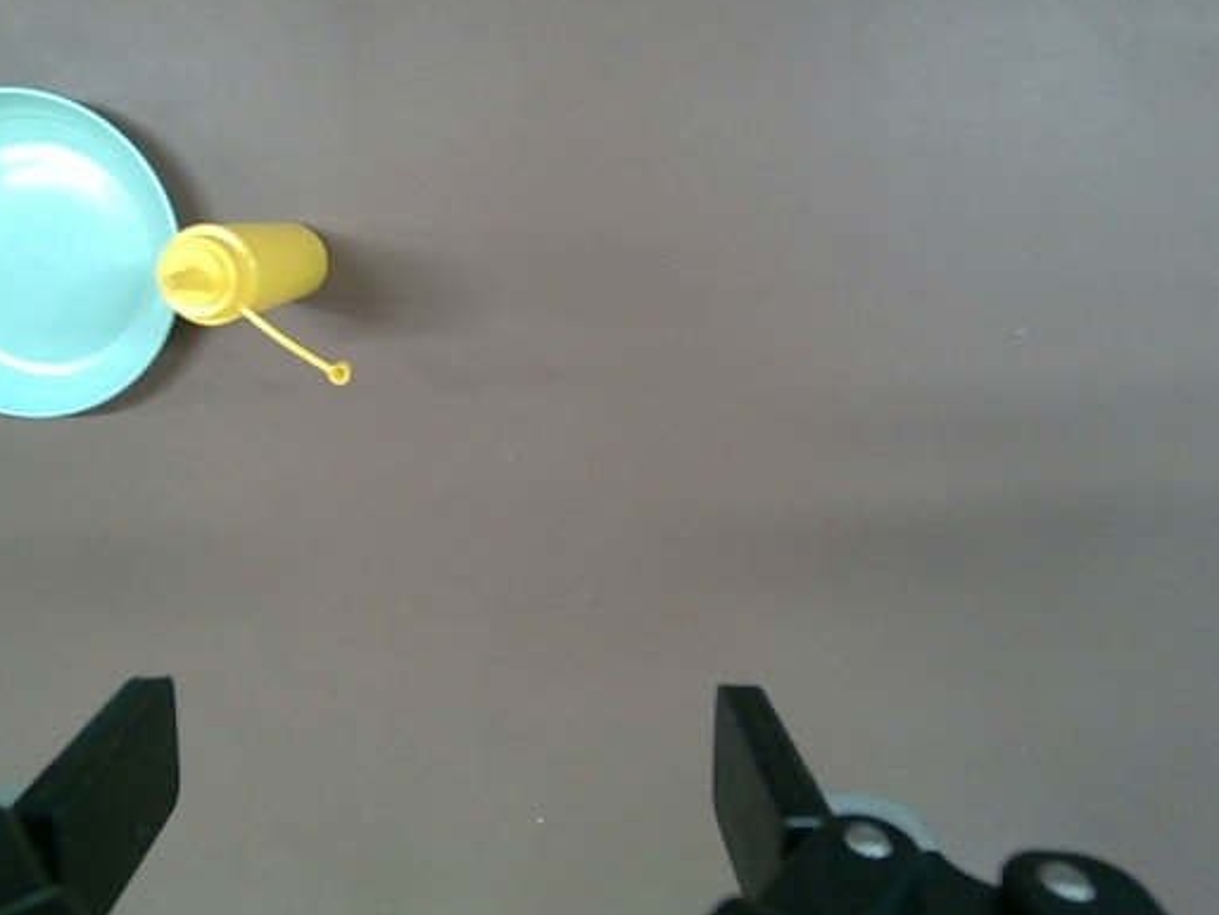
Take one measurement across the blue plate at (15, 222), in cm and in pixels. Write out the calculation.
True size ≈ 19.7 cm
Opposite edges: (17, 89), (17, 414)
Size in the image = 414 − 89 = 325 px
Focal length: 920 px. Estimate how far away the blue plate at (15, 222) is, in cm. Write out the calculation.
Depth = focal length × true size / size in the image = 920 × 19.7 / 325 = 55.8 cm
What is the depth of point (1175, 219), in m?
0.541
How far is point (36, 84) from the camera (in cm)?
55.8
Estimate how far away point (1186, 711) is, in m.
0.595
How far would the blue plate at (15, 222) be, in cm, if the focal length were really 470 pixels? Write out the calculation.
Depth = focal length × true size / size in the image = 470 × 19.7 / 325 = 28.5 cm
